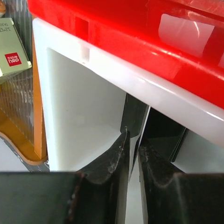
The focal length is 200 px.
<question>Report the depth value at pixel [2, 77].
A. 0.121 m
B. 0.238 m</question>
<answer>B.</answer>
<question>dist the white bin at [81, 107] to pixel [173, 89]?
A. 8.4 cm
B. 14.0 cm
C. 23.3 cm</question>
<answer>A.</answer>
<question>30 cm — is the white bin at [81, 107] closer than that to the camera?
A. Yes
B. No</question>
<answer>A.</answer>
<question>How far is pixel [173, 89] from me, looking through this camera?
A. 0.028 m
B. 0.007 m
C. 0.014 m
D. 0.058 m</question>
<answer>D.</answer>
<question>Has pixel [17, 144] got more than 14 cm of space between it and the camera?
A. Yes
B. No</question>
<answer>A.</answer>
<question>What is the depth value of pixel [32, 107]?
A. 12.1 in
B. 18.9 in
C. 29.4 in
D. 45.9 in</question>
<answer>A.</answer>
